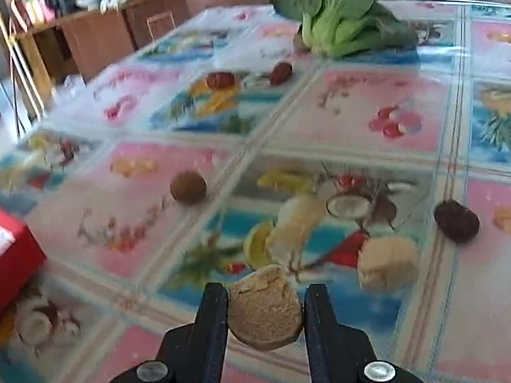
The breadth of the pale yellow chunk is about 27 millimeters.
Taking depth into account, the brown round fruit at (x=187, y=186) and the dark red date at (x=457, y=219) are 160 millimeters apart.
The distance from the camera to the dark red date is 183 millimeters.
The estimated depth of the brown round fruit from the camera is 250 millimeters.
